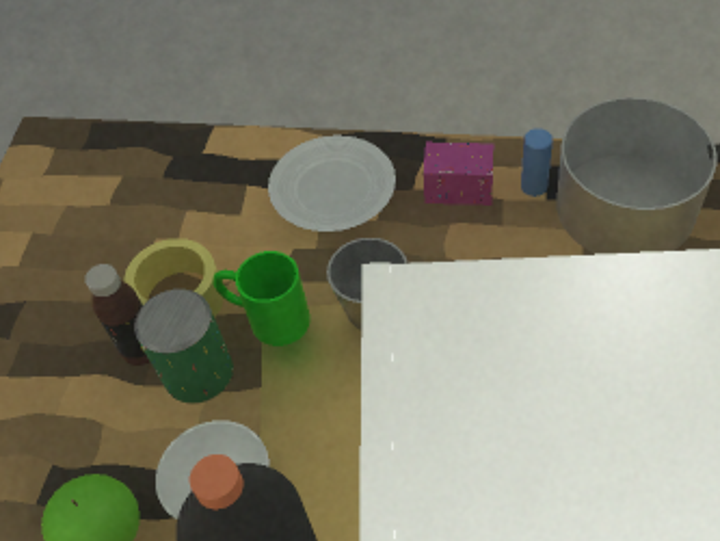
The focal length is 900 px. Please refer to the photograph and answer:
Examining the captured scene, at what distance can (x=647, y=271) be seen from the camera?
12.83 inches

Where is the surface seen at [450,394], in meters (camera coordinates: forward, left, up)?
(0.304, -0.031, -0.042)

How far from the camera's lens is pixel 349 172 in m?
1.122

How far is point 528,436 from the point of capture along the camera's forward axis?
292 millimetres

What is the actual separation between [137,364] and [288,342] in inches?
6.41

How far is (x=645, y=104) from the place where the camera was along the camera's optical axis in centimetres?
102.9

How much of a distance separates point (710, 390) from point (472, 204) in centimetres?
79.1

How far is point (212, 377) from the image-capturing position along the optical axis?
0.926 meters

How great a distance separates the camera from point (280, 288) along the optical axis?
100.4 cm

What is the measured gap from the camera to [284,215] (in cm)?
107.6

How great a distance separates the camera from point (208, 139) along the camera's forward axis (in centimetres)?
118.2

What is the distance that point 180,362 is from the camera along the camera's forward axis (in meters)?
0.883

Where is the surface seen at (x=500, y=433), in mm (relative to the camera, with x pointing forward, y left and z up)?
(293, -46, -54)

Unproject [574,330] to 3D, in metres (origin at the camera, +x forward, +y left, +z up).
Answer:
(0.314, -0.076, -0.021)
